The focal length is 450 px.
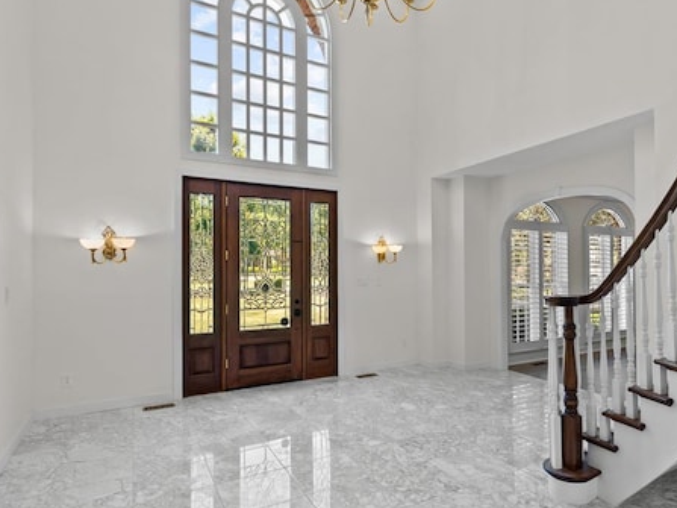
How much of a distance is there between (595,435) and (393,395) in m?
2.70

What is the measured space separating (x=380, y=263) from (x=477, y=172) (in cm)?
184

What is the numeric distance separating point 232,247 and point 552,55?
414 centimetres

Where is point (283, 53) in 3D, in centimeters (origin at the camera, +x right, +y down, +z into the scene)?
(-68, -263, 613)

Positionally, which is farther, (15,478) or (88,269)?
(88,269)

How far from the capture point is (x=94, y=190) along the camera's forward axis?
5.07 meters

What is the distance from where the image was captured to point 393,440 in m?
3.75

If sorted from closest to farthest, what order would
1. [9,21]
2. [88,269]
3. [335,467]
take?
[335,467]
[9,21]
[88,269]

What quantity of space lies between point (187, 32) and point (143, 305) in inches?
125

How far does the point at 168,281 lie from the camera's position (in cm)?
533

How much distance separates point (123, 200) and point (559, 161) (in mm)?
5046

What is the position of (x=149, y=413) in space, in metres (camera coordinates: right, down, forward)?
(-1.89, 1.62, 4.88)

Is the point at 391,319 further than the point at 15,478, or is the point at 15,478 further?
the point at 391,319

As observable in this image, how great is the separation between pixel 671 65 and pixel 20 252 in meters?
5.74

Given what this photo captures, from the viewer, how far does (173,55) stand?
548 centimetres

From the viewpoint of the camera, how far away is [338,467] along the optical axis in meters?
3.29

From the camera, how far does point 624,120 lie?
3.81 meters

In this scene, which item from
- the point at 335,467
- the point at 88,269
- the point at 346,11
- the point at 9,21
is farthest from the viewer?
the point at 346,11

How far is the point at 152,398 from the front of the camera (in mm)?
5212

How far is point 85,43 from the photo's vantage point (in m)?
5.10

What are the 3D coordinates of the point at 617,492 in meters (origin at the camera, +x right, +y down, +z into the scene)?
(1.63, 1.39, 2.45)

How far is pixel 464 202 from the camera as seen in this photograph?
6.24 meters

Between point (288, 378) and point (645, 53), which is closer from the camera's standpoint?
point (645, 53)
